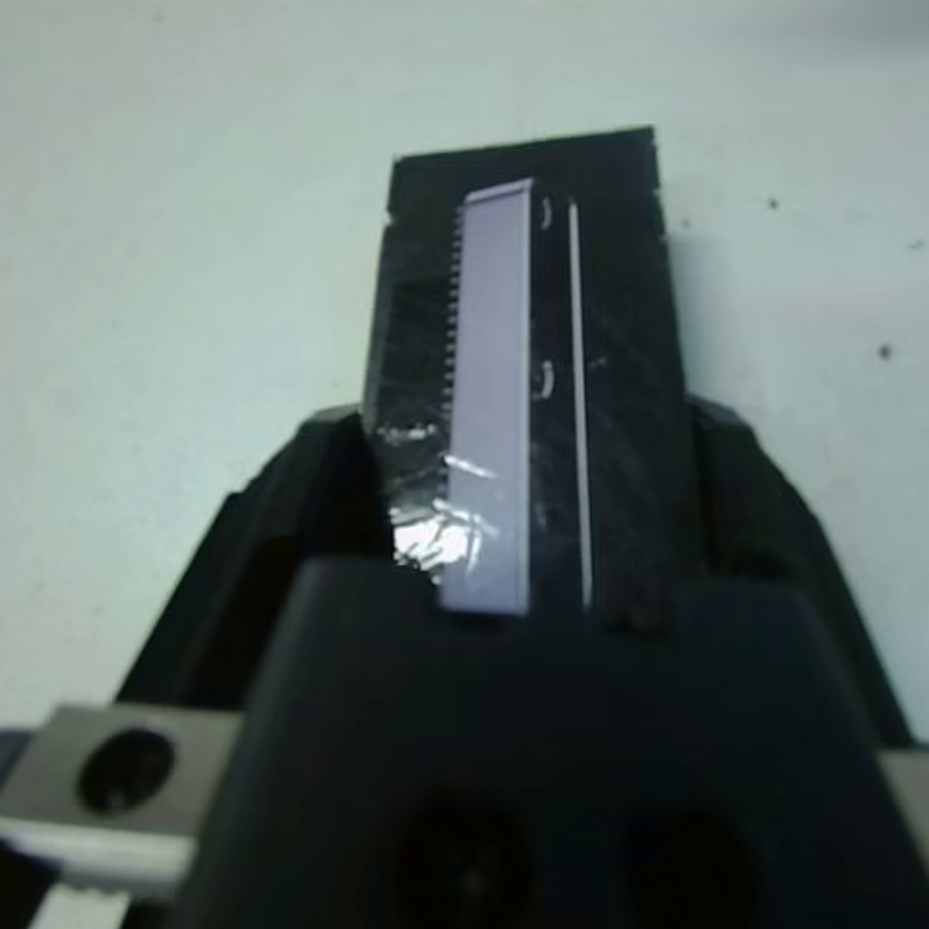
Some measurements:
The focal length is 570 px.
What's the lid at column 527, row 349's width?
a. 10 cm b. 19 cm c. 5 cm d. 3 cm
c
